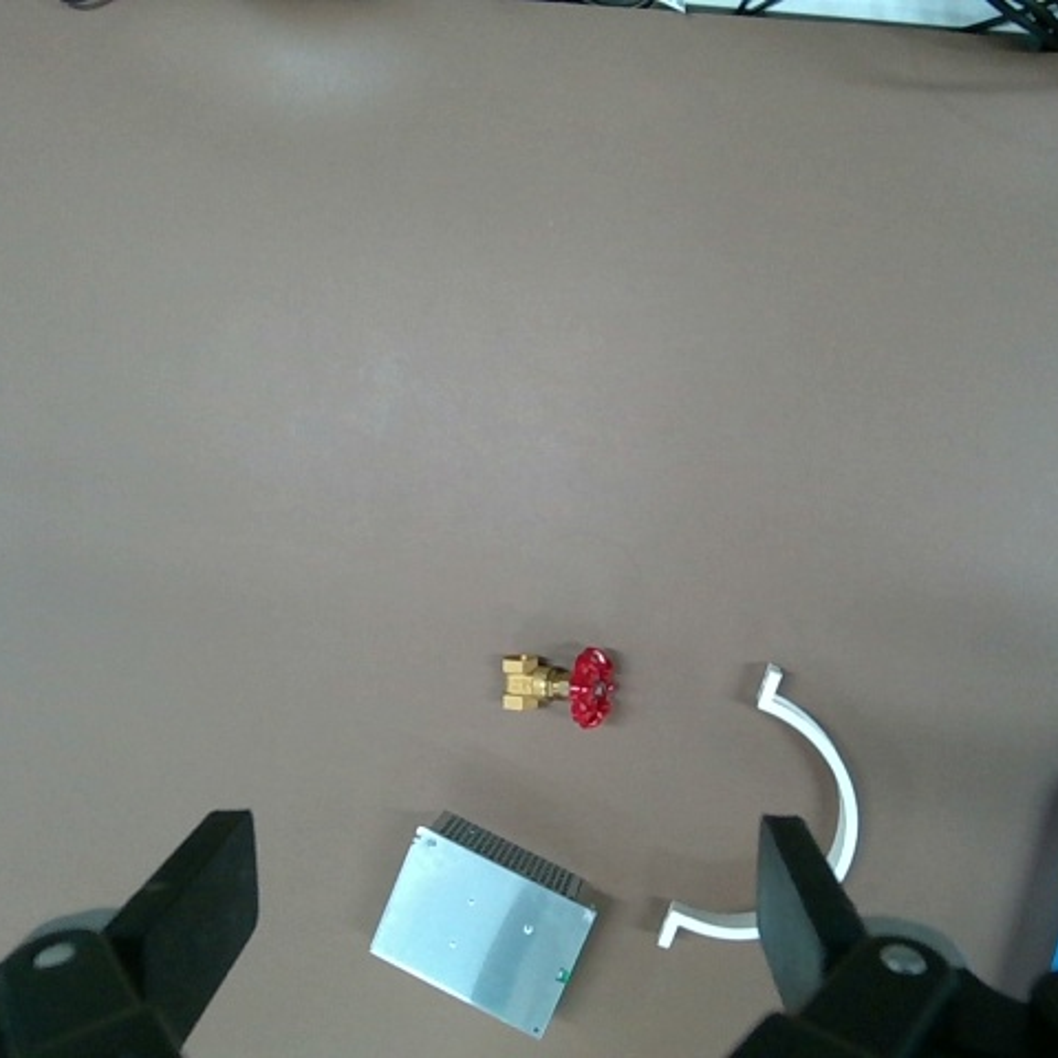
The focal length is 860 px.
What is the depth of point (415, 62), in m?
0.59
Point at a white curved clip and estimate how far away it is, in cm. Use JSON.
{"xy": [713, 924], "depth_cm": 55.4}
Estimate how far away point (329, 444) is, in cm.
61.0
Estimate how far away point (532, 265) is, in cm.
58.0
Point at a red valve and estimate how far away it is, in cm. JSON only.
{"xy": [594, 677], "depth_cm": 54.5}
